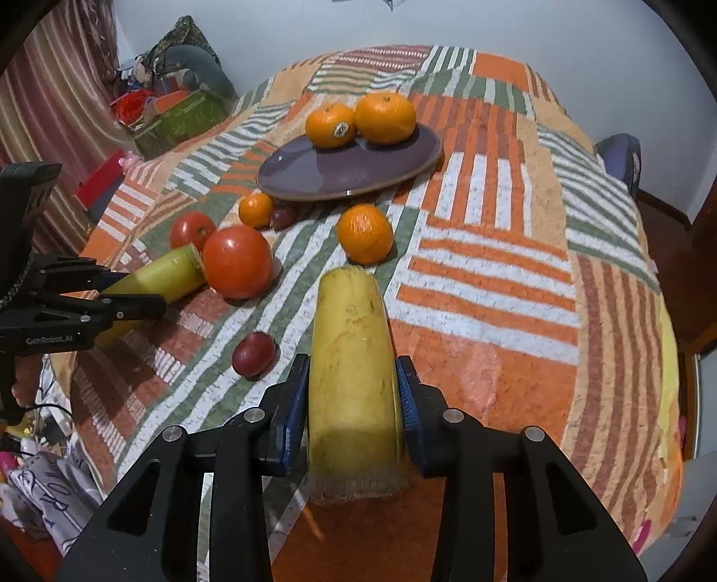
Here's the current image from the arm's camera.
[request] Would you mind estimating how wide the small orange fruit at (364, 233) is?
[reply] The real width of the small orange fruit at (364, 233) is roughly 32 mm.
[request] Range to the purple plate?
[reply] The image puts the purple plate at a depth of 264 mm.
[request] Tell me the distance from the viewpoint to the patchwork cloth.
[reply] The estimated depth of the patchwork cloth from the camera is 148 mm.
